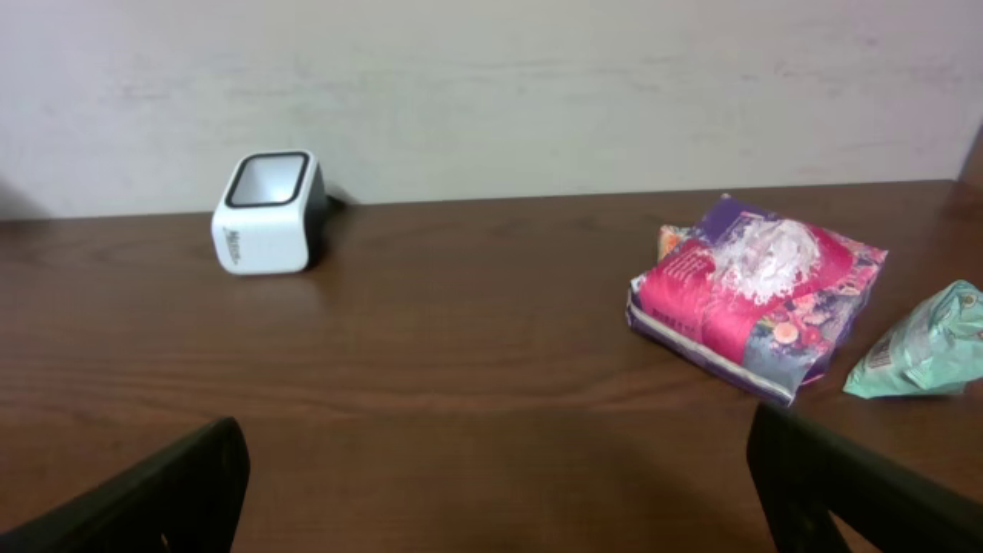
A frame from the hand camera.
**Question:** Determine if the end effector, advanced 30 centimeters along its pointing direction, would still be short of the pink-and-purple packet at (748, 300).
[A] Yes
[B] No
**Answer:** [B] No

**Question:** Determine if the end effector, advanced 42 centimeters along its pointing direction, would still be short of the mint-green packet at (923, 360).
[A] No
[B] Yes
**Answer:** [A] No

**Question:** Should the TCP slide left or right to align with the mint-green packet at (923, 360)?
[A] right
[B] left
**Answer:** [A] right

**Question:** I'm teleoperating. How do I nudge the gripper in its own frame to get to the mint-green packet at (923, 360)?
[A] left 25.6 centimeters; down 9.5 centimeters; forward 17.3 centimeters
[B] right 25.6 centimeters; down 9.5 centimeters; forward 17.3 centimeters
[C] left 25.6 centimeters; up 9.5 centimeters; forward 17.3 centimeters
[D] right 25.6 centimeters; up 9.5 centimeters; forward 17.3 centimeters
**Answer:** [B] right 25.6 centimeters; down 9.5 centimeters; forward 17.3 centimeters

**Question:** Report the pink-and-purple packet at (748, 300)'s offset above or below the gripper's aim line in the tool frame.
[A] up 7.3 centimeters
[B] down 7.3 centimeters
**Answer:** [B] down 7.3 centimeters

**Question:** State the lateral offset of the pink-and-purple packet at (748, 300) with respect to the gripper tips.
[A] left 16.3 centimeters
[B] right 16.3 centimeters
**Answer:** [B] right 16.3 centimeters

